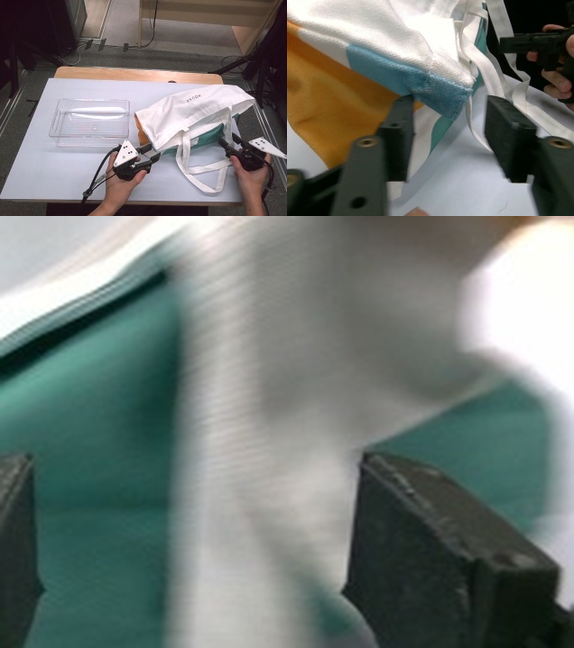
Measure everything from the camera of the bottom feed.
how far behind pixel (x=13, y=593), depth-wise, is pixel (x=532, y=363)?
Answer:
21.7 cm
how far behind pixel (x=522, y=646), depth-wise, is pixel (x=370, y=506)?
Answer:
2.5 cm
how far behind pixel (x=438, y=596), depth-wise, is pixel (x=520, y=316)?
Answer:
24.4 cm
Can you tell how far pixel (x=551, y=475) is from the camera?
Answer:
19.0 cm
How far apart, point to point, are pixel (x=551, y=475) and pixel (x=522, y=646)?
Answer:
12.1 cm
